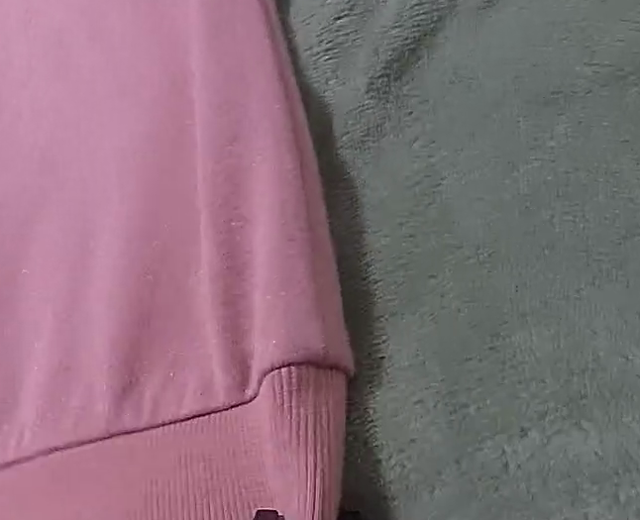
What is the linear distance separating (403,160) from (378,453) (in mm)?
78

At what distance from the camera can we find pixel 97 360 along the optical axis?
206 millimetres

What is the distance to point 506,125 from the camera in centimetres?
18.1

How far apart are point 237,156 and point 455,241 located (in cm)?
7.4

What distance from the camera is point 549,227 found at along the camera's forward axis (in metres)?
0.161

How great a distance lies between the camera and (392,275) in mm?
178

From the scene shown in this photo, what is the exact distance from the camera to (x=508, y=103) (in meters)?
0.184

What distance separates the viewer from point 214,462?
15.9cm

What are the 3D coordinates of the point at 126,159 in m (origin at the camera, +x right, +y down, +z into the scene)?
(-0.067, -0.036, 0.249)

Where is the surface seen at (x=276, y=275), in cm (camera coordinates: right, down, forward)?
(-1.1, 0.4, 18.3)

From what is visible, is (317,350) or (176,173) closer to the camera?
(317,350)

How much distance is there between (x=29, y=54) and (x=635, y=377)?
12.70 inches

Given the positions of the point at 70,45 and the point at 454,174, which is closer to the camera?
the point at 454,174

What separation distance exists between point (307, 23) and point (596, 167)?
122 millimetres

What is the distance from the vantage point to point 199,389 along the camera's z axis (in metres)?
0.182

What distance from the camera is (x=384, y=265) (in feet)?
0.591

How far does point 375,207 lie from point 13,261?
0.478ft

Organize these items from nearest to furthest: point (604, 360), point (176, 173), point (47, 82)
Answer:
point (604, 360), point (176, 173), point (47, 82)

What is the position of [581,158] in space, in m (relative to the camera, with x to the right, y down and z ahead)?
(0.061, -0.025, 0.165)

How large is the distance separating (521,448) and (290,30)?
0.167 meters

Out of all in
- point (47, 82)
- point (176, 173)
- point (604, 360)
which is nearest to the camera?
point (604, 360)

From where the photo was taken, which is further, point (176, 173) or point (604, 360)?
point (176, 173)

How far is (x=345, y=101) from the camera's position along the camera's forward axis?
0.705ft
